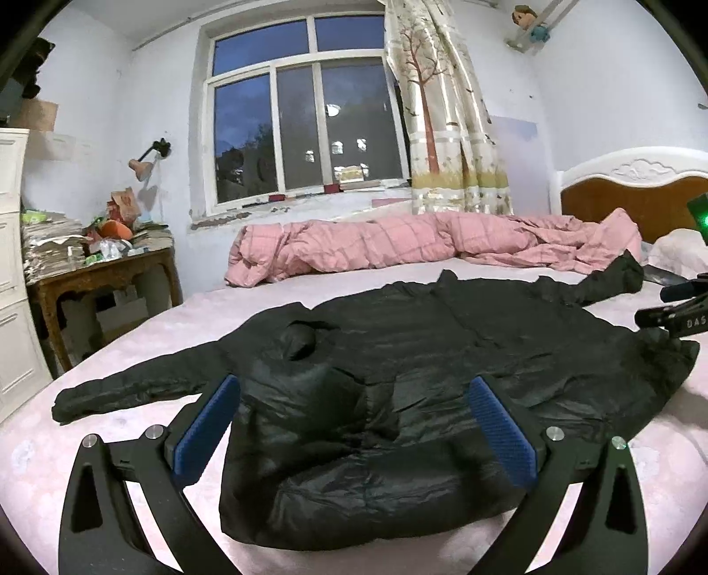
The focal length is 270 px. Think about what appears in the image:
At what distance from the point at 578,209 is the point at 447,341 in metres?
1.52

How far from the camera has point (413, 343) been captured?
0.39 metres

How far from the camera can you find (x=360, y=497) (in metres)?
0.15

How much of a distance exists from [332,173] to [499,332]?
1380 millimetres

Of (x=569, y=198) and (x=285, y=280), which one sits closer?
(x=285, y=280)

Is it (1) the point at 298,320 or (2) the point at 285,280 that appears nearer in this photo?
(1) the point at 298,320

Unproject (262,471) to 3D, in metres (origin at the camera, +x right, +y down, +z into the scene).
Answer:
(-0.066, 0.128, 0.160)

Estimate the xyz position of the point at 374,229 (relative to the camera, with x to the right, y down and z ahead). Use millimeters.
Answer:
(91, -272, 1092)

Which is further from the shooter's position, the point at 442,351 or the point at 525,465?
the point at 442,351

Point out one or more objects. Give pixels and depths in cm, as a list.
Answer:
- bed (146,336): 53.3 cm
- black jacket (443,350): 34.9 cm

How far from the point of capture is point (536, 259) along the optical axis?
2.613 ft

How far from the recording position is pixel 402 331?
428mm

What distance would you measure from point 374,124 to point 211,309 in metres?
1.39

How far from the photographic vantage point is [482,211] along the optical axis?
1280 mm

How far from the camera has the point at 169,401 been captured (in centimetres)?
28.0

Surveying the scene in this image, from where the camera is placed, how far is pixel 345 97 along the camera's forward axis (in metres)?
1.36

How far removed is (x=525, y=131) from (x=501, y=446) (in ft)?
6.39

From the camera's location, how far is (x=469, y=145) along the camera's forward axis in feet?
3.74
